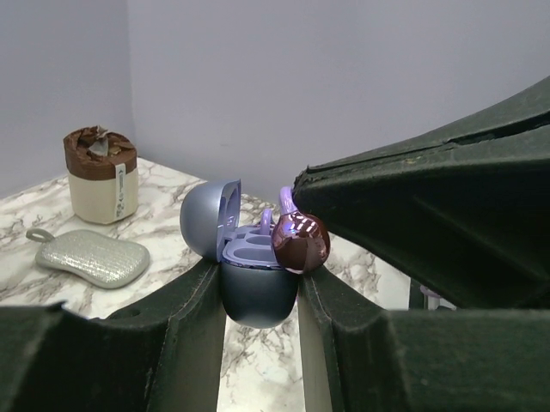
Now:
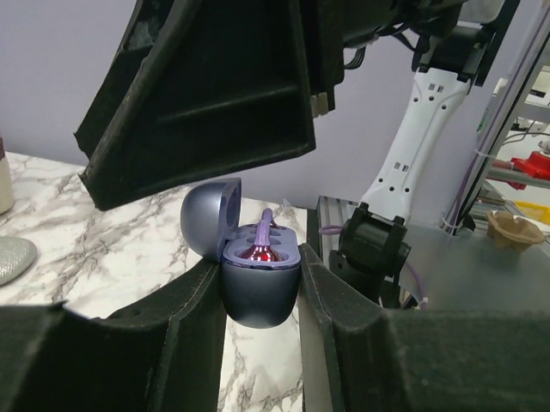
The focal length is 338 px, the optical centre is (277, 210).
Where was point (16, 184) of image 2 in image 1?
[141, 190]
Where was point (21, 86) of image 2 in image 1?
[157, 101]
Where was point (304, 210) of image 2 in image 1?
hidden
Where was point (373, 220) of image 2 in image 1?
moved
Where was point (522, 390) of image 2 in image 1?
on the gripper
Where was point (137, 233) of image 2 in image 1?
hidden
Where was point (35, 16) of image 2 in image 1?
[178, 42]
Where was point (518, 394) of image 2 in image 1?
on the gripper
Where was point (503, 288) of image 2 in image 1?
out of view
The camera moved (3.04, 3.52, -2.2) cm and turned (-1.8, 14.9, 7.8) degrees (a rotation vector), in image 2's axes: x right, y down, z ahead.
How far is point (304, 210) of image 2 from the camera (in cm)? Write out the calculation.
Match in image 1: hidden, so can't triangulate
Depth ≈ 72.3 cm
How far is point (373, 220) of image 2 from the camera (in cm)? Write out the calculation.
Match in image 1: it moved, so can't triangulate
Depth ≈ 42.7 cm
